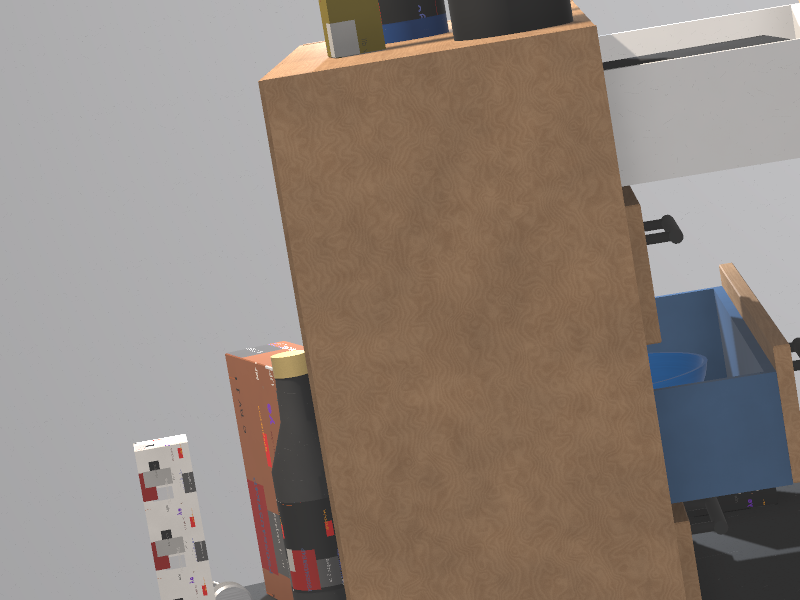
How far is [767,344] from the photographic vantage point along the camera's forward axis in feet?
7.064

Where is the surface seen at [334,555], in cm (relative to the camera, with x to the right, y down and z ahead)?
(-5.3, 20.5, 241.9)

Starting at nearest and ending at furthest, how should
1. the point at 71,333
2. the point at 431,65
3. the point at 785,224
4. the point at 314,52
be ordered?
the point at 431,65, the point at 314,52, the point at 785,224, the point at 71,333

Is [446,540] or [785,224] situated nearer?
[446,540]

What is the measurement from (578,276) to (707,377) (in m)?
0.517

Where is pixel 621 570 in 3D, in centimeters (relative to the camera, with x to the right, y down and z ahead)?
(15.5, 19.0, 211.2)

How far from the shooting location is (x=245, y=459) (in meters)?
2.609

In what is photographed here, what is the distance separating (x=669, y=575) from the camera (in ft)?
6.927

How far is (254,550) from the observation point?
670.1cm

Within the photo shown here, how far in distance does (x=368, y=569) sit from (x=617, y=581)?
0.175 meters

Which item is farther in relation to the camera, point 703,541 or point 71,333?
point 71,333

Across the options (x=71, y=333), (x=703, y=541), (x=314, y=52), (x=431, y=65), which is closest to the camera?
(x=431, y=65)

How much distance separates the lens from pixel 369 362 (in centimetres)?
209.6

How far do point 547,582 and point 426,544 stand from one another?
0.292 feet

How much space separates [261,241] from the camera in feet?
21.420

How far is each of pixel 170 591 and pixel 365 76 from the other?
55.1 cm

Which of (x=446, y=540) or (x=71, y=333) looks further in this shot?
(x=71, y=333)

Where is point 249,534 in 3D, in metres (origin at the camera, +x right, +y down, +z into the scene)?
(-0.335, 0.522, 6.700)

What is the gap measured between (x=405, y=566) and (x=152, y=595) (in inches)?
189.66

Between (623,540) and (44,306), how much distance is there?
486.1 cm

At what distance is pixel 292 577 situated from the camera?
2436mm

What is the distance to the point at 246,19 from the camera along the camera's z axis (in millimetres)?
6437

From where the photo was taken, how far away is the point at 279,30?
20.995ft
